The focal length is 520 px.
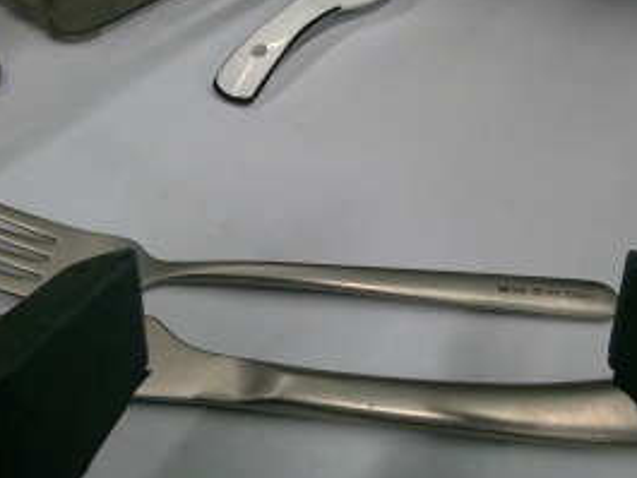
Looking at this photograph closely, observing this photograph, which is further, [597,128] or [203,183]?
[597,128]

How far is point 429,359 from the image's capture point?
13.4cm

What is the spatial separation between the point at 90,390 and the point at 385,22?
0.692ft

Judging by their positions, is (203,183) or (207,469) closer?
(207,469)

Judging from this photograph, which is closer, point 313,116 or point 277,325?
point 277,325

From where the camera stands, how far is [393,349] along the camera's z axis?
0.441 feet

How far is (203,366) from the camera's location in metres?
0.124

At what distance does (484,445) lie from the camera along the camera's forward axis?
12.1 centimetres

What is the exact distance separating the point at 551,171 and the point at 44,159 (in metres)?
0.170

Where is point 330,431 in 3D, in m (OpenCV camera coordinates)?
(0.003, 0.044, 0.120)

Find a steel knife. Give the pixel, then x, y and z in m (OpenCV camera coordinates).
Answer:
(364,390), at (0.011, 0.036, 0.123)

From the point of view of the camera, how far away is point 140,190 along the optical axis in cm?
15.8

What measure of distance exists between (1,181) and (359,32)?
151mm

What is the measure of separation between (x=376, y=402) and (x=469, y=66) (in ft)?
0.522

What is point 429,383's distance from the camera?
12.8 cm

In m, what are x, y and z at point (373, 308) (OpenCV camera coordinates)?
(0.015, 0.019, 0.141)

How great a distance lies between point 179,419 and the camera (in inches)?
4.65

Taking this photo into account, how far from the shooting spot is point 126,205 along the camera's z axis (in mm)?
154
